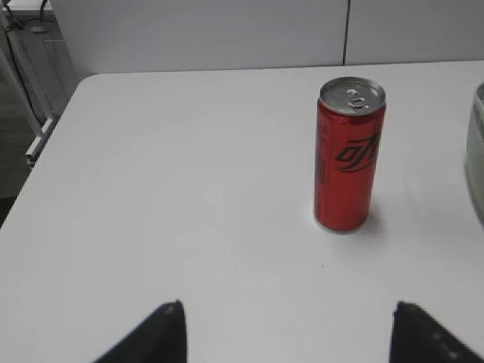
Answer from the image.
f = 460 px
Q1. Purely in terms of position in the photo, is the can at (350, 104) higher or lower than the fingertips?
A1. Higher

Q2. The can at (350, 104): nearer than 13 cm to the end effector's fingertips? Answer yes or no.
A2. No

